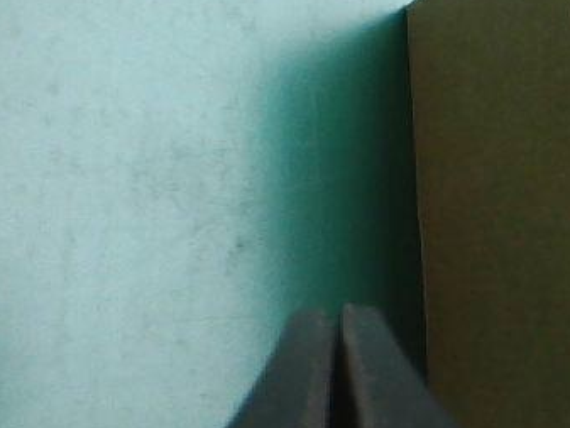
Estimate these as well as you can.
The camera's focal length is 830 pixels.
Kindly provide the distance between the spot at pixel (543, 293) and the spot at pixel (39, 176). (in mm) Answer: 158
Quick one: depth of the spot at pixel (39, 176)? (in mm) Answer: 261
Check: the spot at pixel (26, 237) nearer than 500 mm to camera? True or false? Answer: true
